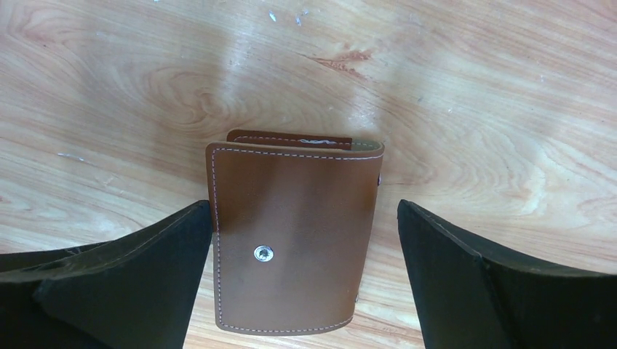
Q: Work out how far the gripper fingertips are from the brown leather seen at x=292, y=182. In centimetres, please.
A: 2.2 cm
